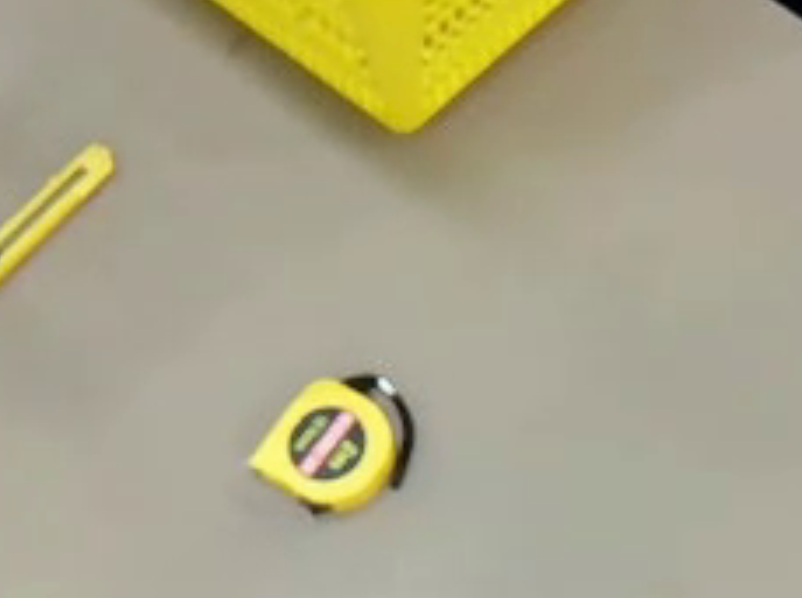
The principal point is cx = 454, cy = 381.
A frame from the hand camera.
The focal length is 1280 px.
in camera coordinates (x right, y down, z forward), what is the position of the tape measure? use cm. (-5.5, 2.7, 61.1)
